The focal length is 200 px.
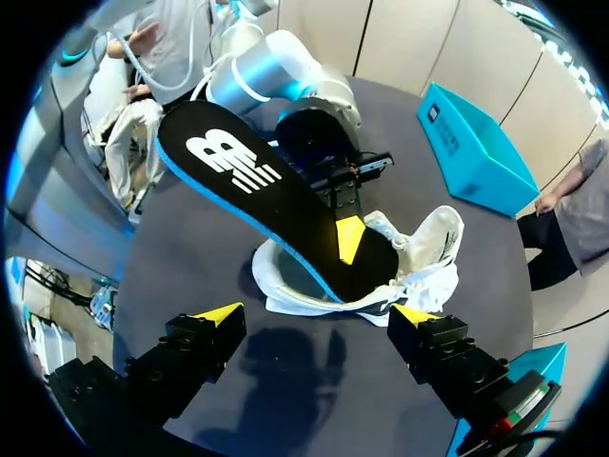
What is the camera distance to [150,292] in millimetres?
228

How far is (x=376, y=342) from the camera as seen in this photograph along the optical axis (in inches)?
9.58

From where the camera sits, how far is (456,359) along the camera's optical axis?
0.154ft

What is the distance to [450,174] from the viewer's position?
38.0 cm

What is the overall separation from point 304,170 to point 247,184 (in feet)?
0.429

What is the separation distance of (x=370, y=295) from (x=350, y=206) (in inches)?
3.33

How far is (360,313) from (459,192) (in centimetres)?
35.2

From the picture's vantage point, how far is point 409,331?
0.076 meters

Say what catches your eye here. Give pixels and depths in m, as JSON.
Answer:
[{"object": "insole", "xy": [276, 206], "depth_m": 0.112}]

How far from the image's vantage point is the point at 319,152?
197mm

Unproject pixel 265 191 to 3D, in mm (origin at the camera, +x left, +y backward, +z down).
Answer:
(29, -109, -24)

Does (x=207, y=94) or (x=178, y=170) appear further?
(x=207, y=94)

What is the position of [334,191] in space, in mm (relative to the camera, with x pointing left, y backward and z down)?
(-17, -204, -44)

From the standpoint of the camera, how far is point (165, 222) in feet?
0.924

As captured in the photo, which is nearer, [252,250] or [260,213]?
[260,213]

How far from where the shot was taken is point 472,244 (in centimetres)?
33.4

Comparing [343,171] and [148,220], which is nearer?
[343,171]

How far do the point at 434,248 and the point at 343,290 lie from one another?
104 mm
